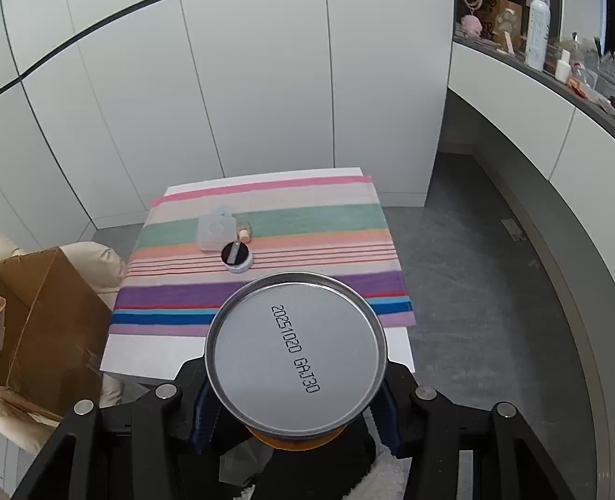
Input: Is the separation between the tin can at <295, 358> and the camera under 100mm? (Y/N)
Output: Y
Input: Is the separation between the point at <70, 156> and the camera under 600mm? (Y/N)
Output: N
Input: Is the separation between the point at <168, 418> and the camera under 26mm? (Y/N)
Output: N
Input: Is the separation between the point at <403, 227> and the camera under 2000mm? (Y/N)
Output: Y
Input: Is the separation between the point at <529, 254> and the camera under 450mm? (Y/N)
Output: N
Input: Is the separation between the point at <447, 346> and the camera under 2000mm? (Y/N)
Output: Y
